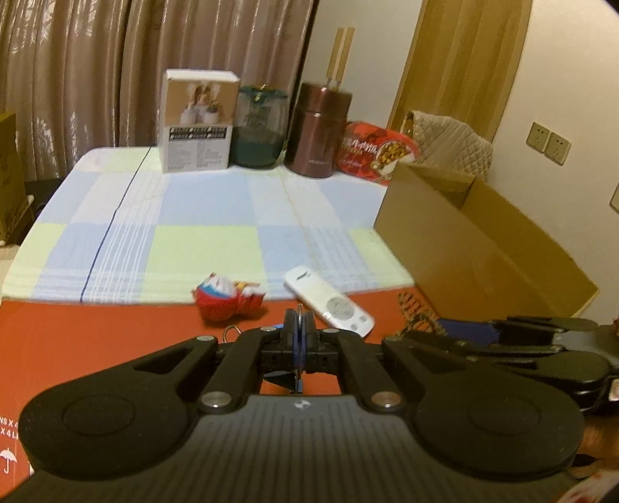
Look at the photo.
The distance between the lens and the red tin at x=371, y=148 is 63.0 centimeters.
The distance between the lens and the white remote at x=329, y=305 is 31.4 centimeters.
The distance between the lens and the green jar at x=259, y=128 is 52.1 centimeters.
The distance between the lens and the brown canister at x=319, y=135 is 55.2 centimeters.
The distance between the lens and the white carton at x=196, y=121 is 45.1 centimeters.
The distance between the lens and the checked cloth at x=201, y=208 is 42.3 centimeters.
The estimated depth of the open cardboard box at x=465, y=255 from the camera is 31.0 centimeters.
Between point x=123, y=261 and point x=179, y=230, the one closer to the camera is point x=123, y=261.
